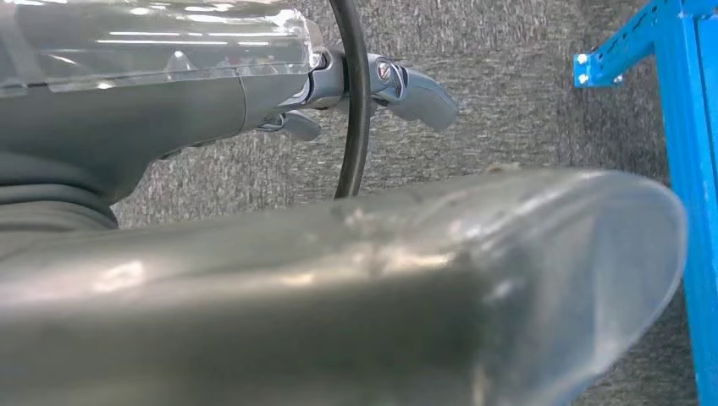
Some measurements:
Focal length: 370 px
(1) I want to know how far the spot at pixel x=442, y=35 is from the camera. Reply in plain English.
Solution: 0.570 meters from the camera.
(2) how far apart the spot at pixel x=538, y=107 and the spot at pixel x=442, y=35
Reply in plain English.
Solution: Looks like 0.184 meters.
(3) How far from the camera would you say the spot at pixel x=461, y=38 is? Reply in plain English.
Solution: The spot at pixel x=461, y=38 sits about 0.568 meters away.
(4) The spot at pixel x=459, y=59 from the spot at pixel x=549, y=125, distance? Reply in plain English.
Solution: About 0.169 meters apart.
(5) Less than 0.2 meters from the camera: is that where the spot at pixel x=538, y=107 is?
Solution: Nope
